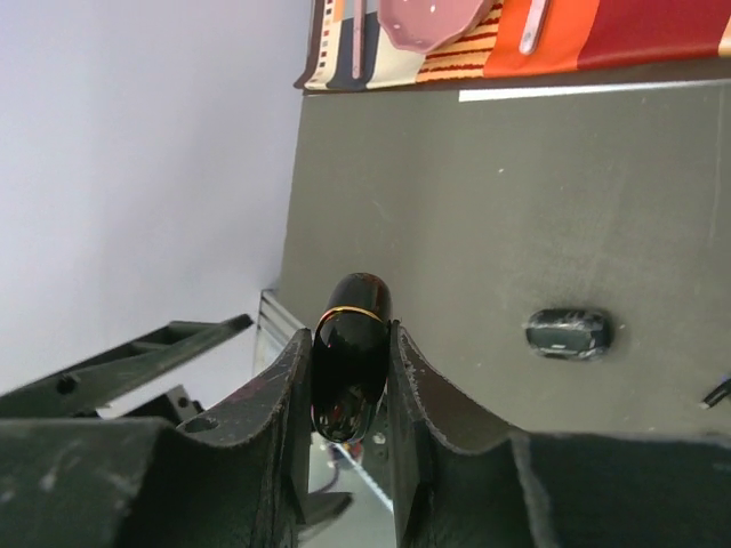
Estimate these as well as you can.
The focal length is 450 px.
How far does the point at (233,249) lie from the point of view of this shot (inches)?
29.7 inches
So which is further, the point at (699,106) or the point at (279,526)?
The point at (699,106)
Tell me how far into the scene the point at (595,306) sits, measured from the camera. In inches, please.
13.4 inches
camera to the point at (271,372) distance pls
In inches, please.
4.0 inches
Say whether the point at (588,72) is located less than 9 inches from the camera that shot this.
No
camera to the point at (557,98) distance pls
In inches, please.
14.1 inches
